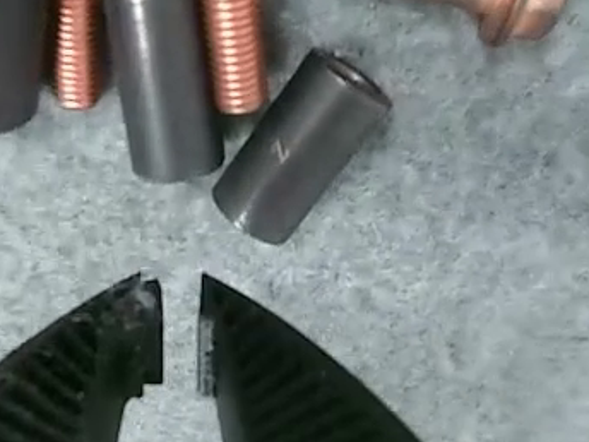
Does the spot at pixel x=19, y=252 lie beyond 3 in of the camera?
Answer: yes
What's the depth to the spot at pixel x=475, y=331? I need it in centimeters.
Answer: The depth is 17.7 cm.
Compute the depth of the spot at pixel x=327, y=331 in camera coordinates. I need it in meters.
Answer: It's 0.174 m away.
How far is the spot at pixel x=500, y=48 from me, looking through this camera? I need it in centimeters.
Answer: Its depth is about 14.5 cm.
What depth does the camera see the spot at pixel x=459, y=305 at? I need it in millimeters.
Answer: It's roughly 173 mm from the lens.
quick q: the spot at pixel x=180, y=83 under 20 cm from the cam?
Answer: yes
